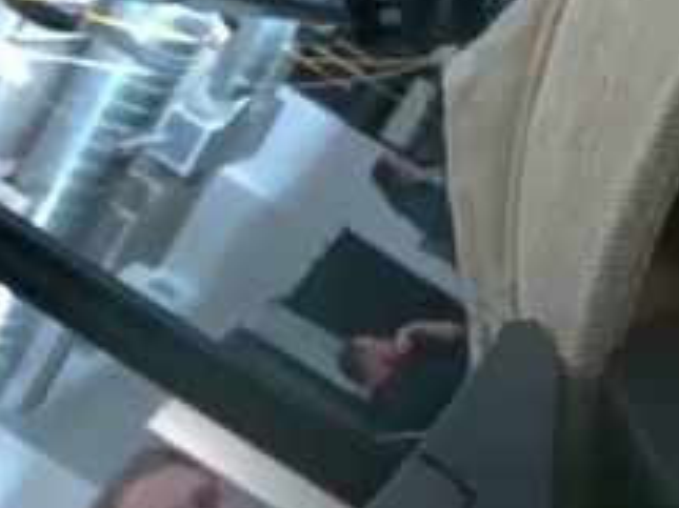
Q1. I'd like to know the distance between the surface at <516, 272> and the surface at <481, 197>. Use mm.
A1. Looks like 17 mm.

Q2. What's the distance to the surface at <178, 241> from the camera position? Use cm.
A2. It's 537.0 cm away.

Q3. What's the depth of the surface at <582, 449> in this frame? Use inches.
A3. The camera is 3.6 in from the surface at <582, 449>.

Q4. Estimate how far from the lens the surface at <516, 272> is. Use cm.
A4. Around 11.6 cm.

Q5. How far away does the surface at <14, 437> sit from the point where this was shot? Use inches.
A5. Looks like 214.4 in.

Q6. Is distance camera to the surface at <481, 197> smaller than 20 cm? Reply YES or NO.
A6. YES

